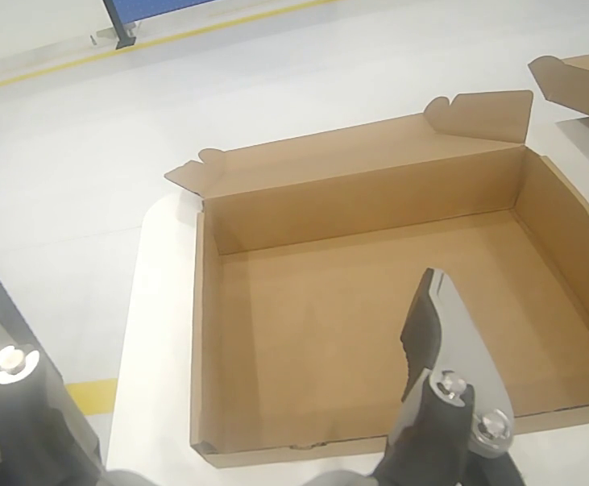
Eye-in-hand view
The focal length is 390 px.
[request] Of the two, the spot at (207, 31) and the spot at (180, 113), which is closest to the camera?
(A) the spot at (180, 113)
(B) the spot at (207, 31)
[reply] (A)
[request] Would you say the spot at (304, 66) lies more than 1000 mm from where the camera is?
(A) No
(B) Yes
[reply] (B)
[request] I'm trying to figure out if the spot at (557, 438) or the spot at (189, 293) is closer to the camera. Which?
(A) the spot at (189, 293)
(B) the spot at (557, 438)
[reply] (B)
[request] Tell me the distance from the viewpoint to the spot at (186, 370).
(A) 704 mm
(B) 327 mm
[reply] (B)
[request] Quick one: depth of the spot at (176, 338)?
(A) 231 mm
(B) 349 mm
(C) 153 mm
[reply] (B)
